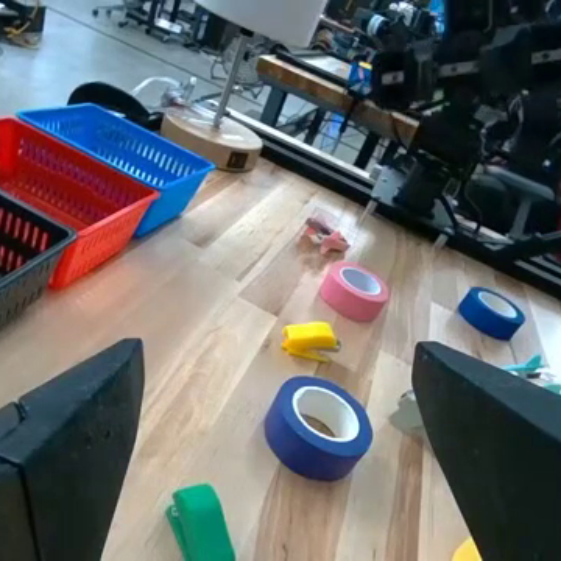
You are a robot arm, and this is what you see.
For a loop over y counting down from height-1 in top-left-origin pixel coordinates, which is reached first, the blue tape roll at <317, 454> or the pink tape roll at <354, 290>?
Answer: the blue tape roll
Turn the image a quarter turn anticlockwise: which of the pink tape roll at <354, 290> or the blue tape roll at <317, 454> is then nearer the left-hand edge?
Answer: the pink tape roll
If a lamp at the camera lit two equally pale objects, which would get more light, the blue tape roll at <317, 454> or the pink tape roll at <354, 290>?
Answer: the blue tape roll
